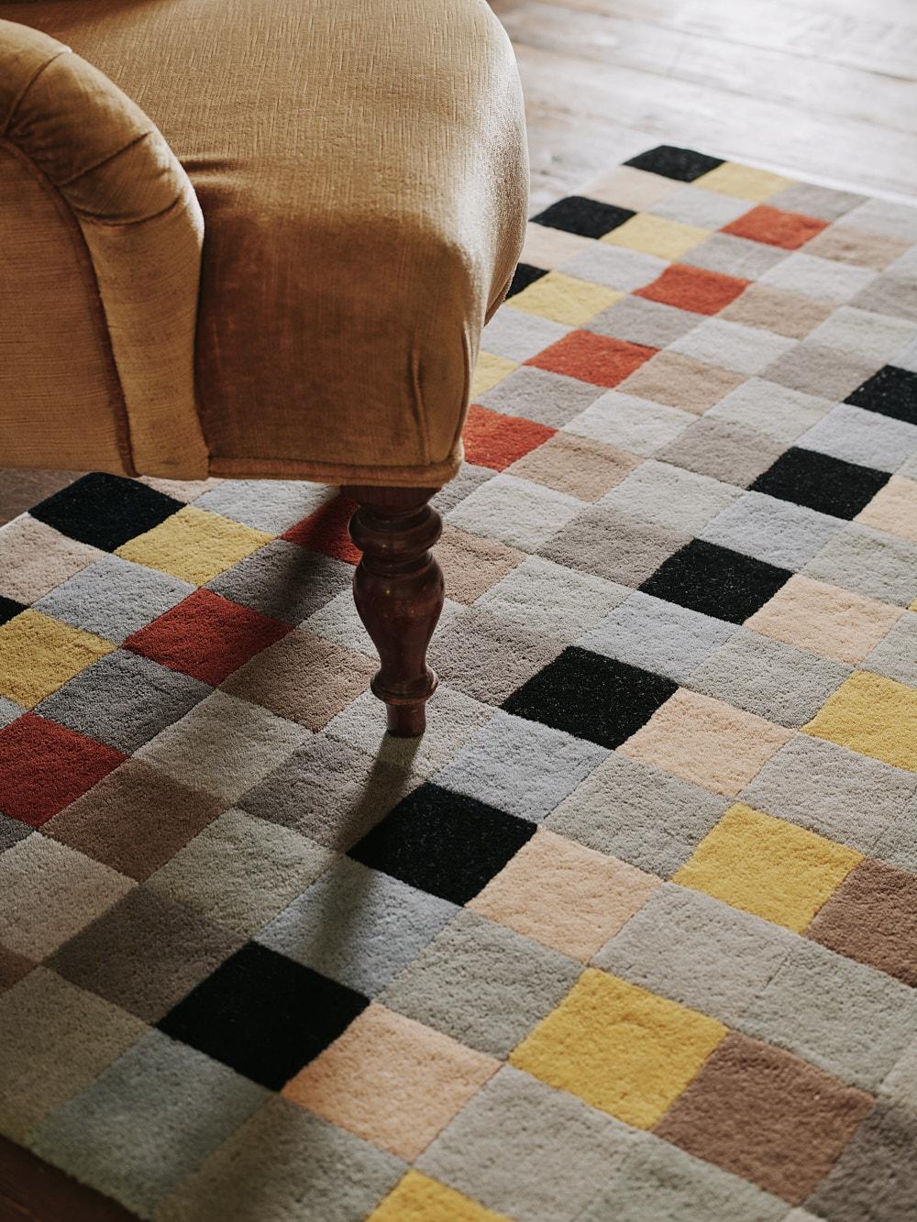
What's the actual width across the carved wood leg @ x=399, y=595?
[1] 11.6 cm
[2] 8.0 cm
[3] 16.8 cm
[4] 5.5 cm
4

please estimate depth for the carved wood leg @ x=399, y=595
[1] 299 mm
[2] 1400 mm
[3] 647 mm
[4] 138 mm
2

